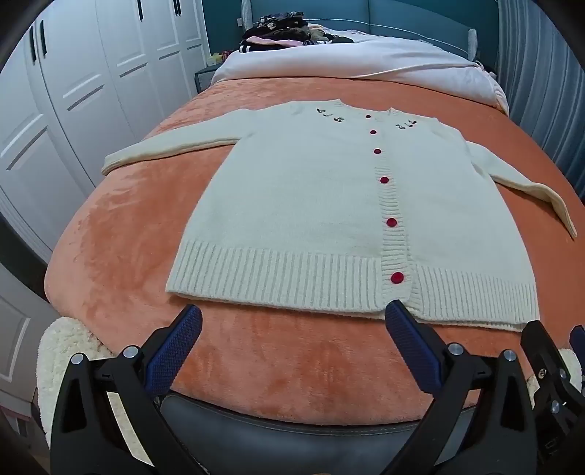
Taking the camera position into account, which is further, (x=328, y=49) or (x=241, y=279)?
(x=328, y=49)

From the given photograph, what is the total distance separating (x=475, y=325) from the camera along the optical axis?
0.512 feet

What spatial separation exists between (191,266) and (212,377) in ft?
0.342

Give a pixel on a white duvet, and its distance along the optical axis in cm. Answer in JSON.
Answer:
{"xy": [347, 59], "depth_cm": 71.1}

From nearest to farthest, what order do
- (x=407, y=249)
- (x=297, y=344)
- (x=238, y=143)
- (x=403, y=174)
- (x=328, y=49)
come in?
1. (x=297, y=344)
2. (x=407, y=249)
3. (x=403, y=174)
4. (x=238, y=143)
5. (x=328, y=49)

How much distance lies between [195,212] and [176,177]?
10.0cm

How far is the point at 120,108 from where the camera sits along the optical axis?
80.5cm

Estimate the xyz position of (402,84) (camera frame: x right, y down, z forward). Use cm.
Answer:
(49.5, -69.1, 75.0)

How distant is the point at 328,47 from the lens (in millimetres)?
706

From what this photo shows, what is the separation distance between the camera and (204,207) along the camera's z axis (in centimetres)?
24.6

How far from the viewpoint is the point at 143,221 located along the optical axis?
0.772 feet

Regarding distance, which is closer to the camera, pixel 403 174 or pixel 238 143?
pixel 403 174

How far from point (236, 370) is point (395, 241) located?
19.4 centimetres

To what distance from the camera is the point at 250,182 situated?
0.275 metres

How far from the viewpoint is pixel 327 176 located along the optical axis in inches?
11.00

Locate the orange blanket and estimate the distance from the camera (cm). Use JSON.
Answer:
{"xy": [128, 234], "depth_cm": 22.2}

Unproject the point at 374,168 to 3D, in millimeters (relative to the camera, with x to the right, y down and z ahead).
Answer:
(114, -96, 291)

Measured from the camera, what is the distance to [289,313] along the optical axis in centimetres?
19.1

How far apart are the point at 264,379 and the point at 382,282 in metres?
0.135

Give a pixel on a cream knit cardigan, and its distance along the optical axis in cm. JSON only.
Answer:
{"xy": [311, 204], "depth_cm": 24.5}
